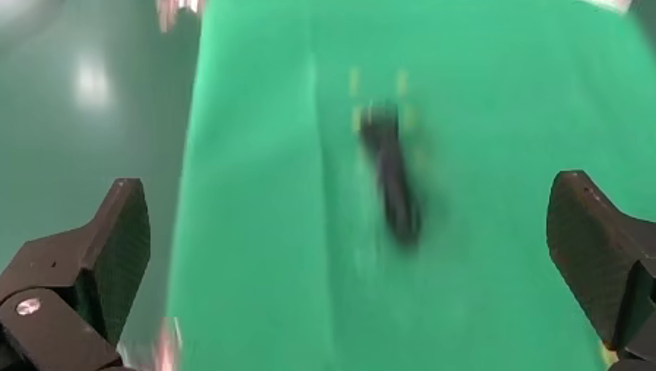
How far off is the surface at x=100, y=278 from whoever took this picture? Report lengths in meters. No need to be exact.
0.11 meters, roughly.
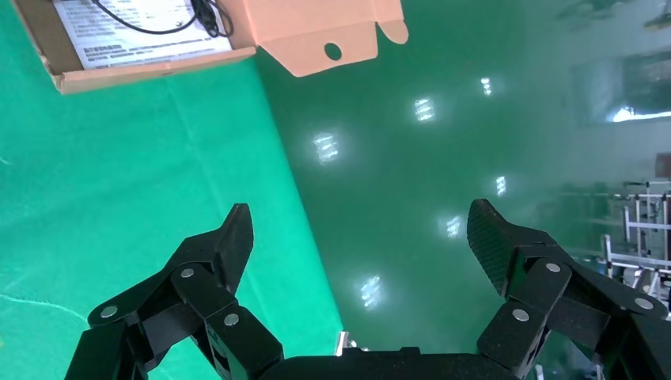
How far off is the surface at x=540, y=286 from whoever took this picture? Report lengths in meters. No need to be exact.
0.09 meters, roughly.
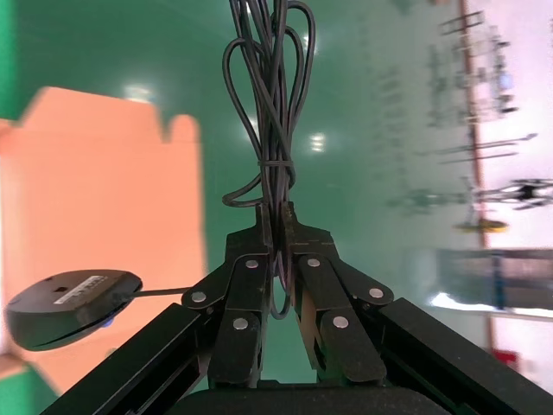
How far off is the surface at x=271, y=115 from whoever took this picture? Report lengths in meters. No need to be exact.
0.14 meters, roughly.
